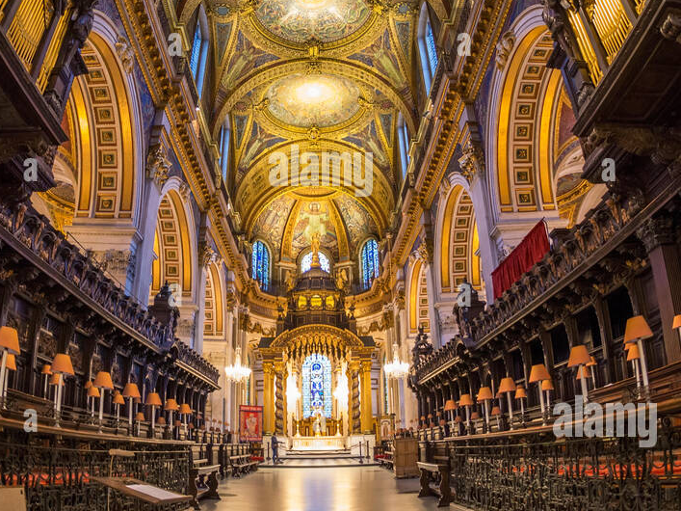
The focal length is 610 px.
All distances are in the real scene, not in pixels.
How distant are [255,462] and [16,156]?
1834cm

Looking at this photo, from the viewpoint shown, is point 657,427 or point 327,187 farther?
point 327,187

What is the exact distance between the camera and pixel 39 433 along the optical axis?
4.99 m

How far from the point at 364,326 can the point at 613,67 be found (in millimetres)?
32015

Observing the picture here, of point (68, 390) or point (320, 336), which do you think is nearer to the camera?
point (68, 390)

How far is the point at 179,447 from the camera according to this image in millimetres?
10324

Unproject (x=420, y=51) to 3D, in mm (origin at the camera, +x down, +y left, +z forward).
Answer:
(-7941, -3082, 23168)

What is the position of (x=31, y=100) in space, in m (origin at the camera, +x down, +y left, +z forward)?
(-1.86, 3.71, 7.04)

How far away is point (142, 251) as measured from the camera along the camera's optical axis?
15641 mm

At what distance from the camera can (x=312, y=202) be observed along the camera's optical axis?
38661 millimetres

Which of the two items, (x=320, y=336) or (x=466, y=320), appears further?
(x=320, y=336)

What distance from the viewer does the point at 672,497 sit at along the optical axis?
146 inches

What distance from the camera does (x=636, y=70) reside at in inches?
262

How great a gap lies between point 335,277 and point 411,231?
12377mm

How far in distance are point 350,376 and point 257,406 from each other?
5680mm

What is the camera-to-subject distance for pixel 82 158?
15.1 m

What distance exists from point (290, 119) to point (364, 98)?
393 cm

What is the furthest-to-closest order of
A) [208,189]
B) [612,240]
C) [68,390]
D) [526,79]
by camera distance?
[208,189] → [526,79] → [68,390] → [612,240]

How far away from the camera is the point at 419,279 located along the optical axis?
28.7 m

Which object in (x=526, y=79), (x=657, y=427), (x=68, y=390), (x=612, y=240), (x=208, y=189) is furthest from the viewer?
(x=208, y=189)

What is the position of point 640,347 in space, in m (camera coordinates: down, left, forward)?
(1.03, -3.41, 7.13)

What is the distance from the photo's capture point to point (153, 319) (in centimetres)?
1646

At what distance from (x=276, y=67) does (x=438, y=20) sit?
7.90 meters
